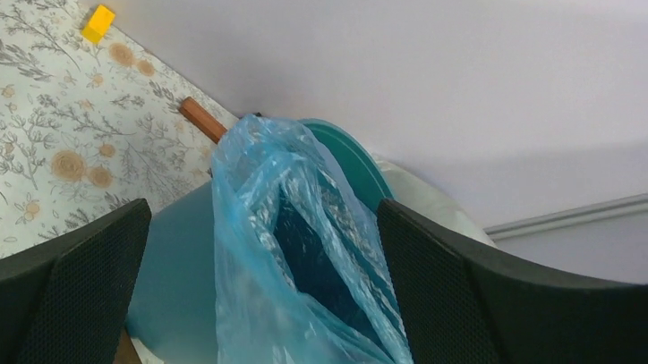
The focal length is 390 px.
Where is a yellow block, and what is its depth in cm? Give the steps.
Position in the image: (98, 24)
Opposite edges: (88, 40), (108, 9)
Apparent span = √((108 - 88)² + (40 - 9)²) = 37 px
Actual span ≈ 5.5 cm
Depth = focal length × actual span / apparent span = 390 × 5.5 / 37 = 58.0 cm
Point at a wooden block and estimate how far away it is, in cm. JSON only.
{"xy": [193, 111], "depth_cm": 62.6}
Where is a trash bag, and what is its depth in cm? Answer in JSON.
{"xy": [280, 283], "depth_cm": 23.9}
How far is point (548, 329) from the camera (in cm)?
5.9
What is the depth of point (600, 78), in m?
0.57
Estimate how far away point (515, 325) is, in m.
0.07
